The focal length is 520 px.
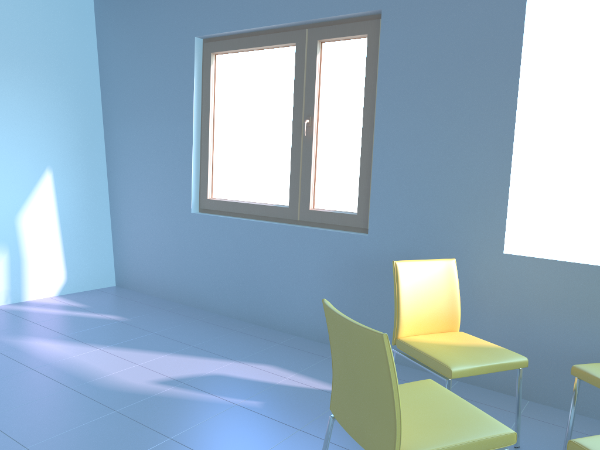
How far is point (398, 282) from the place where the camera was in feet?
7.49

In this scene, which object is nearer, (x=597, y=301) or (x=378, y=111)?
(x=597, y=301)

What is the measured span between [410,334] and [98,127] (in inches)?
129

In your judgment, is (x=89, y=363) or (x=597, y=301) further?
(x=89, y=363)

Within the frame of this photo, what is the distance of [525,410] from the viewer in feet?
8.06

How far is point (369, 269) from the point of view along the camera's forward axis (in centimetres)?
303

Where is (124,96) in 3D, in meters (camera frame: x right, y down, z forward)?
(-1.42, -1.04, 4.22)

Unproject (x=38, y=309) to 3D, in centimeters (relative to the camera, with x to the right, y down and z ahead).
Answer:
(-185, 60, 368)

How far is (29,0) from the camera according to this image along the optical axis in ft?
12.9

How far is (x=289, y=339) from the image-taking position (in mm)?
3297

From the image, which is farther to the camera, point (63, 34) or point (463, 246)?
point (63, 34)

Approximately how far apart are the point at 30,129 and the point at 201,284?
1.74 metres

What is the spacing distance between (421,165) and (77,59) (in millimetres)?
3034

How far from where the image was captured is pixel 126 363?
9.17ft

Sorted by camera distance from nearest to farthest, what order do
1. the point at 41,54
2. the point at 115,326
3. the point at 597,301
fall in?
the point at 597,301 < the point at 115,326 < the point at 41,54

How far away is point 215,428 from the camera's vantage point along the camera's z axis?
7.10 ft

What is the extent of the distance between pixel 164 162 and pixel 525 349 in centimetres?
281

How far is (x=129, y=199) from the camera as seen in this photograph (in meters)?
4.27

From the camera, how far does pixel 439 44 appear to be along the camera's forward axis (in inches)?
106

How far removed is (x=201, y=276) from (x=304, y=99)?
151cm

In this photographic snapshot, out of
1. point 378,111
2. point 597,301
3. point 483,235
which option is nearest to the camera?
point 597,301

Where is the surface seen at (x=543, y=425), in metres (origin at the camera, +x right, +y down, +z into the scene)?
(1.09, 0.89, 2.32)

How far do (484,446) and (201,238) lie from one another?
2.73 m
